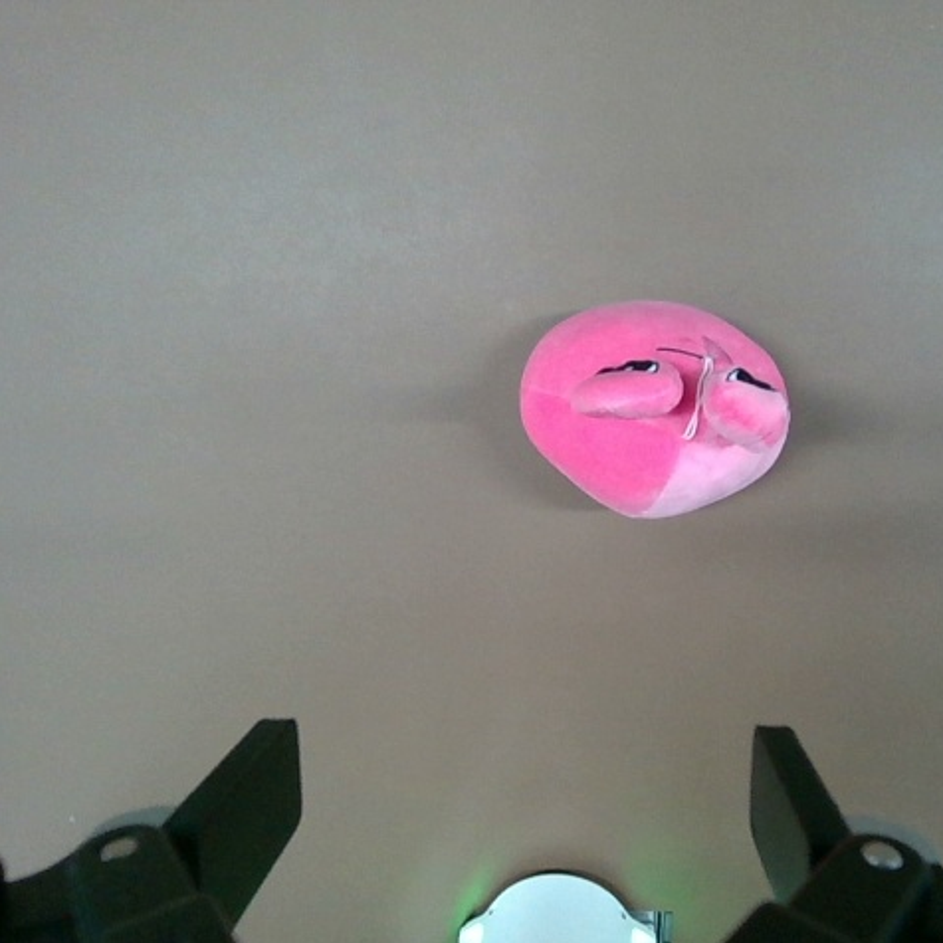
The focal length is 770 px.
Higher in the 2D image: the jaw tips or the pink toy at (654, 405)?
the pink toy at (654, 405)
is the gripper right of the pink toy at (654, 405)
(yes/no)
no
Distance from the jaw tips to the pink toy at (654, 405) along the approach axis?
26.0 cm
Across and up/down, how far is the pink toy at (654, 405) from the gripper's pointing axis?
5.3 cm to the right, 8.2 cm up
